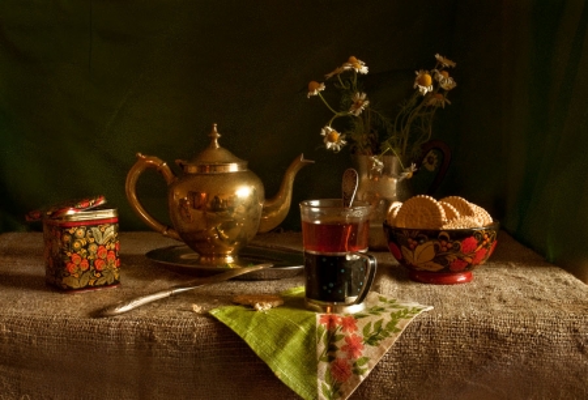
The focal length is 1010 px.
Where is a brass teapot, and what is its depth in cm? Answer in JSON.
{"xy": [214, 201], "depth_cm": 119.6}
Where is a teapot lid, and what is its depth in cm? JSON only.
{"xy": [213, 158], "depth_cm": 122.4}
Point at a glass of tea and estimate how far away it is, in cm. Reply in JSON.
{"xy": [336, 255], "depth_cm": 104.4}
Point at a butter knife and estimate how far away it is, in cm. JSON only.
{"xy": [175, 290], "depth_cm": 109.8}
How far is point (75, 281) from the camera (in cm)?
112.9
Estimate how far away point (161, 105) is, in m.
1.581
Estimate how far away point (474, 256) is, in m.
1.128
